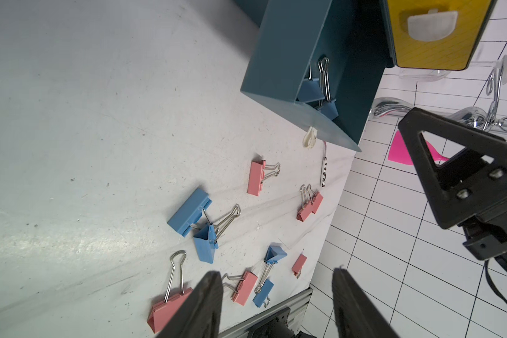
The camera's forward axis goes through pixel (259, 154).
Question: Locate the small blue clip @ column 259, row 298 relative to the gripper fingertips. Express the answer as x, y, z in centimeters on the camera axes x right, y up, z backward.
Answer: (-2.5, -23.4, -36.5)

